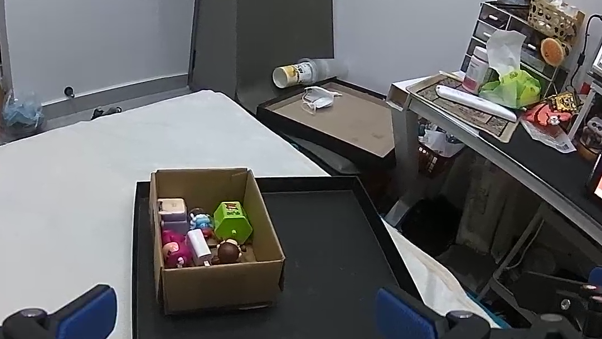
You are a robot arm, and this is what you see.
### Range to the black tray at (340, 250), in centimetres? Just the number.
66.7

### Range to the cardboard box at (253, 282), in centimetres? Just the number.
51.0

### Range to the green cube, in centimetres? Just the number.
61.0

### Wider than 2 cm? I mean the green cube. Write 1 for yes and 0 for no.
1

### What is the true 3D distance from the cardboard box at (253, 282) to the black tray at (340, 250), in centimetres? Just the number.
21.5

